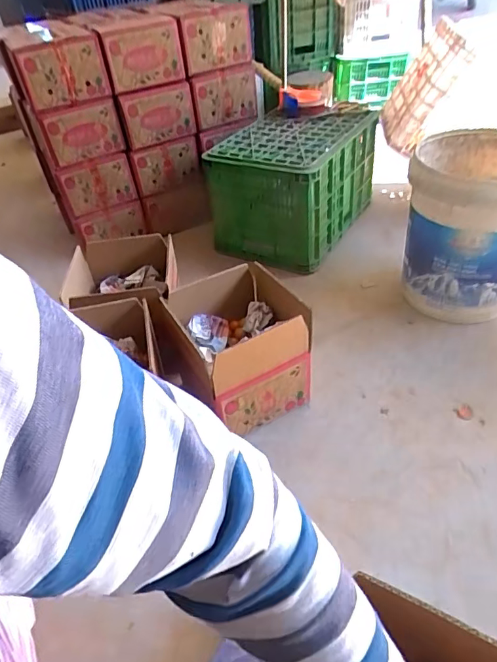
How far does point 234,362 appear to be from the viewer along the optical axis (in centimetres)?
82.0

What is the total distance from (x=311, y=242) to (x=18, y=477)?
3.842 feet

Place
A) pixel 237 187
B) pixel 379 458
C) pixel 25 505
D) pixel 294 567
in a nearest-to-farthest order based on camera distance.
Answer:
1. pixel 25 505
2. pixel 294 567
3. pixel 379 458
4. pixel 237 187

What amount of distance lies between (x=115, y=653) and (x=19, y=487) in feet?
2.101

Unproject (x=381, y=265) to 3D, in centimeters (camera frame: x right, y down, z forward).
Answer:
(35.6, -17.4, 124.0)

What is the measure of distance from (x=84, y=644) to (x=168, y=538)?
596 mm

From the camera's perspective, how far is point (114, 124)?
125.9 centimetres

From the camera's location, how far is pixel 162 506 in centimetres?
22.8

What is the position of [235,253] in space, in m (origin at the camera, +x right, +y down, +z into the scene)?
(-0.041, -0.235, 1.420)

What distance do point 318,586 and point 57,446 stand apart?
192 millimetres

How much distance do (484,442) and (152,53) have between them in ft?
3.958

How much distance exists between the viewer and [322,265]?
1310 millimetres

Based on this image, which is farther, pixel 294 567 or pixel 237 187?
pixel 237 187

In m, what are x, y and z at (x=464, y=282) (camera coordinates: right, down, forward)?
(0.478, -0.108, 1.029)

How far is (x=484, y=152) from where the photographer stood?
1056mm

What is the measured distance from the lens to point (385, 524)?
30.85 inches

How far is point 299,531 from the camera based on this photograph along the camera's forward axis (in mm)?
293

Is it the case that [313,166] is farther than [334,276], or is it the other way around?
[334,276]

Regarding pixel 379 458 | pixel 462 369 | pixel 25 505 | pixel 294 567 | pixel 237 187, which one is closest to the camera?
pixel 25 505

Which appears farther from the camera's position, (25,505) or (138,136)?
(138,136)

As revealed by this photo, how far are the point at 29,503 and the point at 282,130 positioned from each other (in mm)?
1294

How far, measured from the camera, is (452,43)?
112.0 centimetres

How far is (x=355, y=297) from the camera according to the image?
1215 millimetres
